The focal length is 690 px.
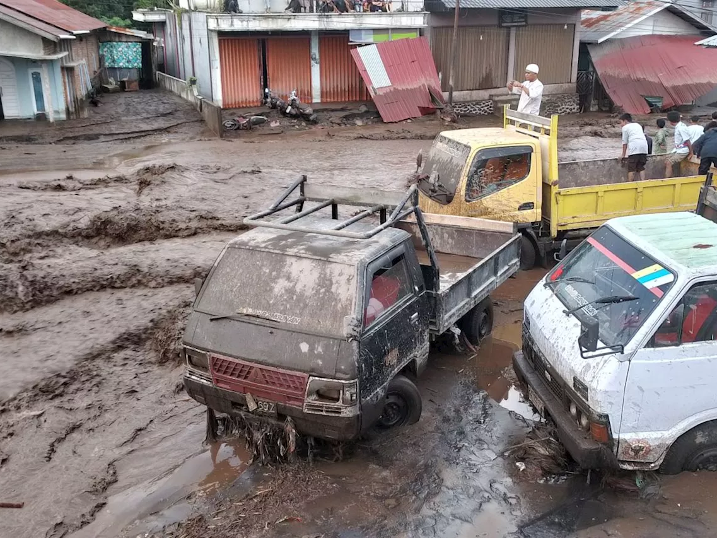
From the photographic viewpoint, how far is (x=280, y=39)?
23.5 meters

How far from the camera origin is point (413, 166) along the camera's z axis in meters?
17.7

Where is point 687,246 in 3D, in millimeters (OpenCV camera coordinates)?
(2590, -174, 5421)

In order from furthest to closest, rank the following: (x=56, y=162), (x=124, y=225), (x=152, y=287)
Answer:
1. (x=56, y=162)
2. (x=124, y=225)
3. (x=152, y=287)

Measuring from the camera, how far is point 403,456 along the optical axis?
5.88 m

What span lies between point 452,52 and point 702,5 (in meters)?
16.4

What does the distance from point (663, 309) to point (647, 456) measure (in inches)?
43.0

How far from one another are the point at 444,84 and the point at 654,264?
20641 mm

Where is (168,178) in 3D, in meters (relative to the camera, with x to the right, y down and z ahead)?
(-4.15, -1.98, 15.23)

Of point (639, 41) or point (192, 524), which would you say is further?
point (639, 41)

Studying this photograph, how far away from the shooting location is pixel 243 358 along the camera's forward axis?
538 cm

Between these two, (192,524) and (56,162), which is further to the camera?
(56,162)

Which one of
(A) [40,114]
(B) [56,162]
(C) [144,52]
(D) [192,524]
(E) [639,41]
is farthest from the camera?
(C) [144,52]

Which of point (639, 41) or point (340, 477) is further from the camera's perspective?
point (639, 41)

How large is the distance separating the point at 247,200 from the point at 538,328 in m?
9.28

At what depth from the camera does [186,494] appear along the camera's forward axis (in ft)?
17.9

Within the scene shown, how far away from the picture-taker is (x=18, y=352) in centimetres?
794

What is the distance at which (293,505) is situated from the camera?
5.18 m

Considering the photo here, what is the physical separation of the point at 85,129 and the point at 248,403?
1819cm

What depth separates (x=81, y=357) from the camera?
25.5 feet

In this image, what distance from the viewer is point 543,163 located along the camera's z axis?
9831mm

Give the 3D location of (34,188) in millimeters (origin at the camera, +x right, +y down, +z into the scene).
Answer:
(-6718, -1677, 14563)

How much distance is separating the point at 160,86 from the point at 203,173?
1778cm
